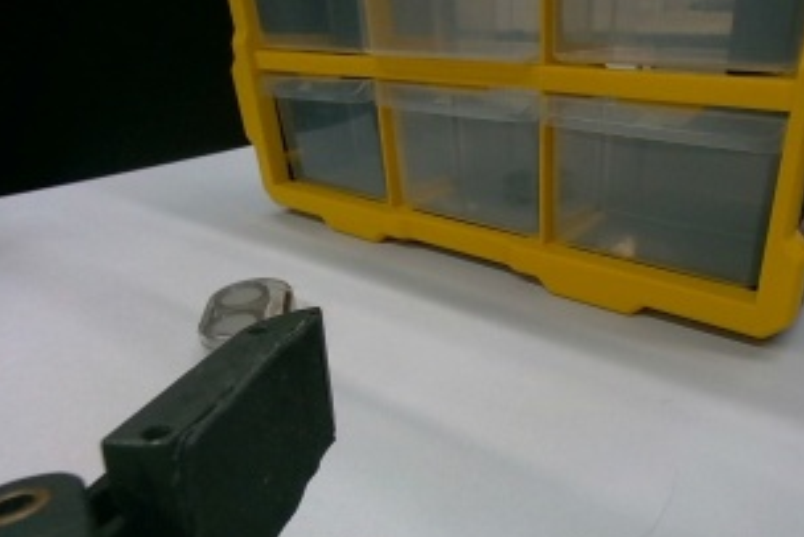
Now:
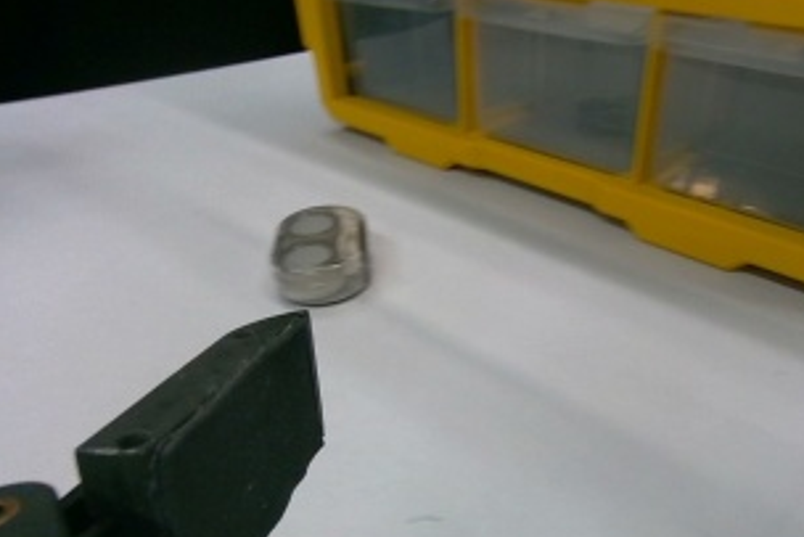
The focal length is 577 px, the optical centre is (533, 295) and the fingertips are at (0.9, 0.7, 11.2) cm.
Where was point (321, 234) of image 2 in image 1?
[249, 303]
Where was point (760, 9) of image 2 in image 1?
[622, 87]
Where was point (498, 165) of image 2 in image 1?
[424, 234]
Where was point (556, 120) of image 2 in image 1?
[482, 192]
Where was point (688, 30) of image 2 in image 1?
[568, 107]
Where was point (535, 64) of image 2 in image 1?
[458, 145]
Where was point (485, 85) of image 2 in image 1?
[409, 165]
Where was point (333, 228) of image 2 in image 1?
[262, 298]
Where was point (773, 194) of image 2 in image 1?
[661, 243]
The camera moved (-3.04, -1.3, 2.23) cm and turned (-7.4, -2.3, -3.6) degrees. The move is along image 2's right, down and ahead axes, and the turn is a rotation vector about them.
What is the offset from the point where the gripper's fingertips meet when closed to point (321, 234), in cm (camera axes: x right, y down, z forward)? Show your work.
Same point in image 1: (249, 303)
Lens distortion: small
With the camera's turn undone = (249, 303) rotated by (7.4, 2.3, 3.6) degrees = (277, 212)
Shift in x = 277 - 321 = -44 px
Pixels from centre = 277 - 533 = -256 px
Depth = (focal length · move right - pixels from centre · move ahead) / shift = (577 · (-3.04) - (-256) · 2.23) / (-44) = (-1754.08 - (-570.88)) / (-44) = -1183.2 / (-44) = 26.9 cm
Right of the camera = (x - centre x) · depth / focal length = (321 - 533) · 26.9 / 577 = -9.9 cm
Down from the camera = (y - centre y) · depth / focal length = (234 - 295) · 26.9 / 577 = -2.8 cm
From the fingertips = (right, down, depth) - fingertips = (-9.9, -2.8, 26.9) - (0.9, 0.7, 11.2) = (-10.8, -3.5, 15.7) cm
Between the fingers? no
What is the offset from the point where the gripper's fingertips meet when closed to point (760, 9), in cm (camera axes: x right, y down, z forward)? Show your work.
Same point in image 1: (622, 87)
Lens distortion: small
With the camera's turn undone = (622, 87) rotated by (7.4, 2.3, 3.6) degrees = (668, 3)
Shift in x = 668 - 760 = -92 px
Pixels from centre = 668 - 533 = 135 px
Depth = (focal length · move right - pixels from centre · move ahead) / shift = (577 · (-3.04) - 135 · 2.23) / (-92) = (-1754.08 - 301.05) / (-92) = -2055.13 / (-92) = 22.3 cm
Right of the camera ≈ 8.9 cm
Down from the camera ≈ -11.2 cm
From the fingertips = (right, down, depth) - fingertips = (8.9, -11.2, 22.3) - (0.9, 0.7, 11.2) = (8.0, -11.9, 11.1) cm
Between the fingers? no
